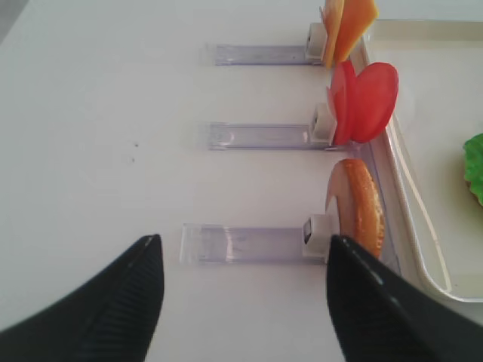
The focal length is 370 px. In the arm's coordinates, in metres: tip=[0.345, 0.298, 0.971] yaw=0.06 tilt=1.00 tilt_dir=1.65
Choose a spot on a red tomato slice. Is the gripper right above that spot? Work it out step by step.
Red tomato slice: at (378, 82)
Spot straight below the gripper: (252, 353)
Gap right in the picture ≈ 0.124 m
Gap up in the picture ≈ 0.215 m
Picture right, in the arm's axes = (cos(yaw), sin(yaw)) = (cos(0.06), sin(0.06)) = (0.998, 0.060)
Picture up, in the arm's axes = (-sin(yaw), cos(yaw)) = (-0.060, 0.998)
Move = gap right × picture right + gap up × picture up = 0.124 × (0.998, 0.060) + 0.215 × (-0.060, 0.998) = (0.111, 0.222) m
New position = tip + move = (0.345, 0.298) + (0.111, 0.222) = (0.456, 0.520) m
Distance to move = √(0.111² + 0.222²) = 0.248 m
Lined up (within 0.02 m)? 0.248 ≥ 0.02, so no
